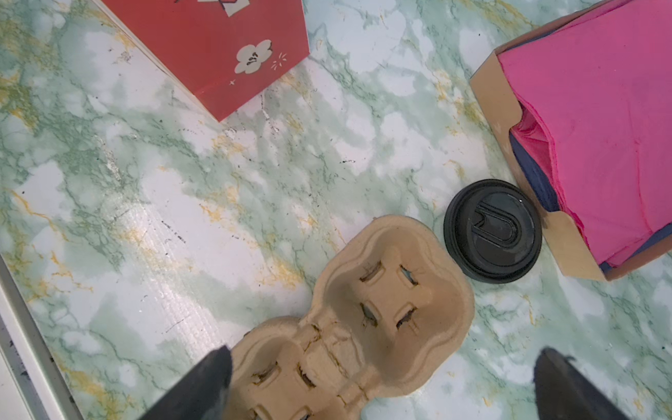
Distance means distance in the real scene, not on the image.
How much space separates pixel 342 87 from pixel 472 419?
0.308m

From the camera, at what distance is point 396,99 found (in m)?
0.336

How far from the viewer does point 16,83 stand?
1.067ft

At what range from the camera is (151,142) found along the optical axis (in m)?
0.324

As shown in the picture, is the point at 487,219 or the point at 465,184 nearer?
the point at 487,219

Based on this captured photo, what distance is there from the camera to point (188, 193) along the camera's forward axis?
320 millimetres

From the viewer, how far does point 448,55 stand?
0.342 metres

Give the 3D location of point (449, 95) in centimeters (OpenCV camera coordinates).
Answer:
(12.0, -11.2, 33.8)

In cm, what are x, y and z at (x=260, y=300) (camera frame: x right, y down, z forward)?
(-6.2, 7.1, 31.3)

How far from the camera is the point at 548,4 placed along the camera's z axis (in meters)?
0.352

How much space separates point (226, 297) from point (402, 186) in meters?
0.182

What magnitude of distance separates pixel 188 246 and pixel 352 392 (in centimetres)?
17.7

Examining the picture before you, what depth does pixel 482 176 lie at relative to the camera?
0.332 metres

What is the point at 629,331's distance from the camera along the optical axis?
0.321 m

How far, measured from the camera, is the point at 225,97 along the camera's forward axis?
0.980 ft

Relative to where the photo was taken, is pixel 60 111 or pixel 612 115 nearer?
pixel 612 115

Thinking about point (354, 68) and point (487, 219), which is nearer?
point (487, 219)

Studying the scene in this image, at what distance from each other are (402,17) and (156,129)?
263 millimetres

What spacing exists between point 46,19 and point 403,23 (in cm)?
33.7

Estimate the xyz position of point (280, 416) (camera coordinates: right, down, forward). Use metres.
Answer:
(-0.039, 0.144, 0.282)

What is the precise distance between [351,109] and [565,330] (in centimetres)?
28.6
